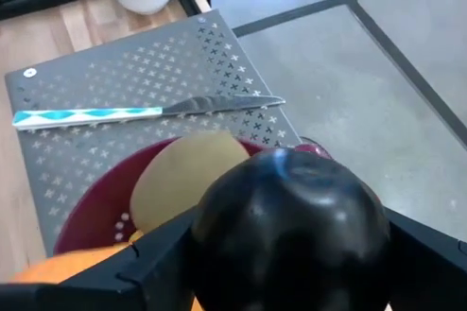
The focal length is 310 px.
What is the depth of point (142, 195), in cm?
14.8
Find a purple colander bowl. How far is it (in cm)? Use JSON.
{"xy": [86, 202], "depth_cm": 17.0}
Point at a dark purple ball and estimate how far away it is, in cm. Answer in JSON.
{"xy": [288, 240], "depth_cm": 6.7}
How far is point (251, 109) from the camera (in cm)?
27.9
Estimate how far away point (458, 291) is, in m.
0.062
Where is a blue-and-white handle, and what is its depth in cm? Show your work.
Pixel: (143, 112)
Opposite edges: (13, 120), (159, 115)
Size in the image = √((159 - 13)² + (120 - 115)²) = 146 px
Real size ≈ 11.7 cm
Distance from the camera = focal length · real size / size in the image = 310 · 11.7 / 146 = 24.8 cm
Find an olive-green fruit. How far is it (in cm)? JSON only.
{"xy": [184, 175], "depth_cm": 14.9}
